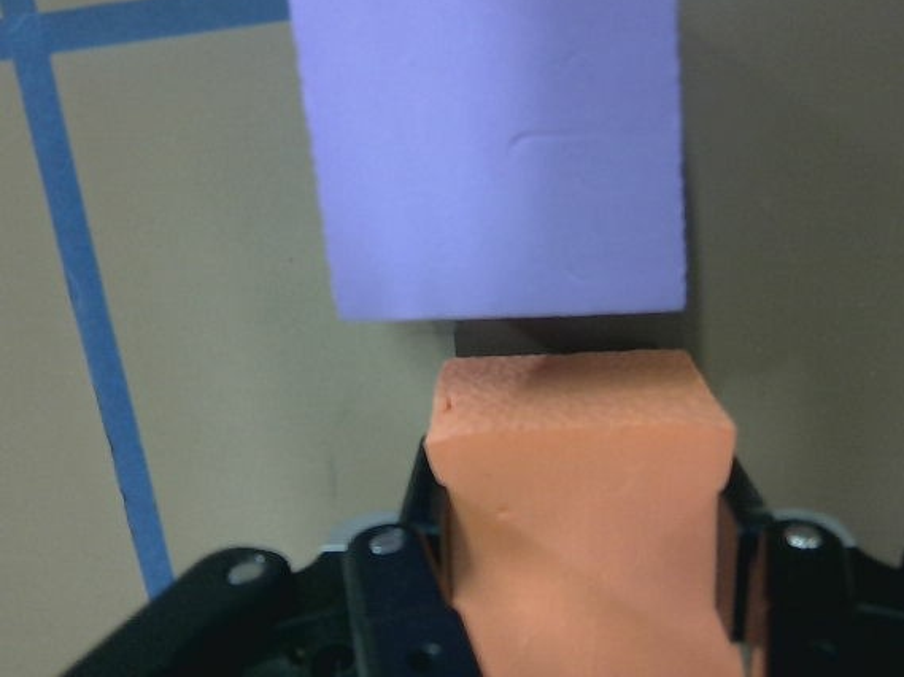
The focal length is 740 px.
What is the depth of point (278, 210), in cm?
18.9
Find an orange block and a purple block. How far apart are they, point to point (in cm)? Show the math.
Orange block: pixel (580, 488), depth ≈ 13.2 cm
Purple block: pixel (501, 123), depth ≈ 12.1 cm
Difference across the image ≈ 6.4 cm
Depth difference = 13.2 − 12.1 = 1.1 cm
Distance = √(difference across the image² + depth difference²) = √(6.4² + 1.1²) = 6.5 cm
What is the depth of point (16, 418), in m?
0.211
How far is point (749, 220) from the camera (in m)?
0.179
